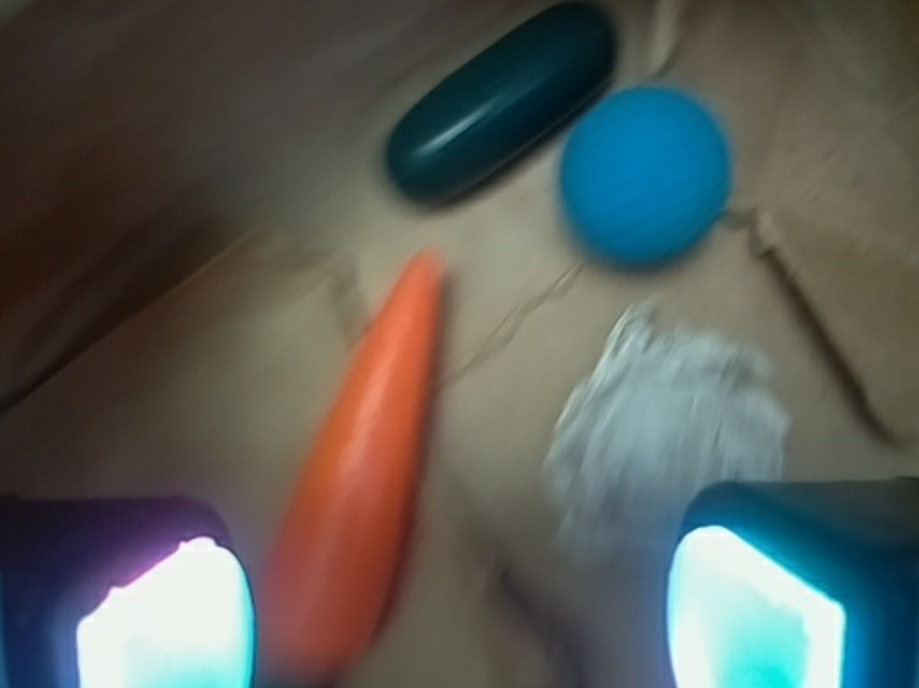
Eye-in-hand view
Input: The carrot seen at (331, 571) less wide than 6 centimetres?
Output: yes
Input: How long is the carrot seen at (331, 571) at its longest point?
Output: 10 centimetres
